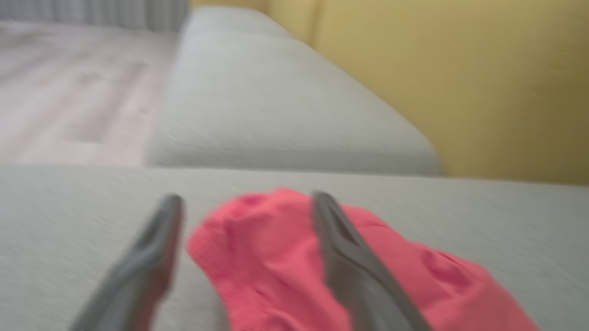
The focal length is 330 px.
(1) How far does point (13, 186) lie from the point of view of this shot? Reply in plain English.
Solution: I'd estimate 31.1 centimeters.
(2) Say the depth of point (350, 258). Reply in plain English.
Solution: Roughly 8.1 centimeters.
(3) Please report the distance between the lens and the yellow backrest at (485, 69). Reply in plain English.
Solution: Roughly 65.8 centimeters.
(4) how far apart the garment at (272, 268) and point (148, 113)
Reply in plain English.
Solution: About 145.9 centimeters.
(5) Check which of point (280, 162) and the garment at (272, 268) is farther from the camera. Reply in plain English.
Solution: The farther one is point (280, 162).
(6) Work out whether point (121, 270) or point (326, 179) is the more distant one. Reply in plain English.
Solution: Point (326, 179) is deeper.
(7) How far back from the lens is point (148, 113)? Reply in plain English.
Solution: Close to 144.0 centimeters.
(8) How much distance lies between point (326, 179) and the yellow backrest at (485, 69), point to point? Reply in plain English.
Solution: The distance is about 43.7 centimeters.
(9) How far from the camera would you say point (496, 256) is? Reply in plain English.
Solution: Maybe 32.8 centimeters.
